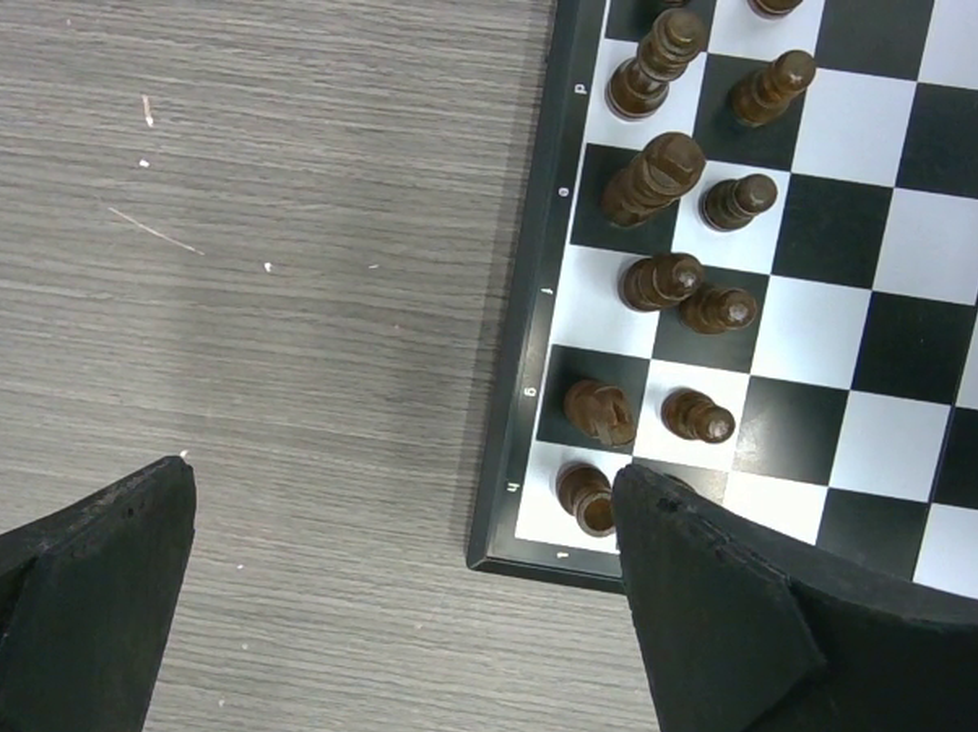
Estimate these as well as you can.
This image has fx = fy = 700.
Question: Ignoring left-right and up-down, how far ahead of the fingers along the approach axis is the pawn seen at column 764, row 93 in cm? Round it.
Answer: 11 cm

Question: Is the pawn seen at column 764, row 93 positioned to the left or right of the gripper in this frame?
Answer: right

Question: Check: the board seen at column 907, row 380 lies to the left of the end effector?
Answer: no

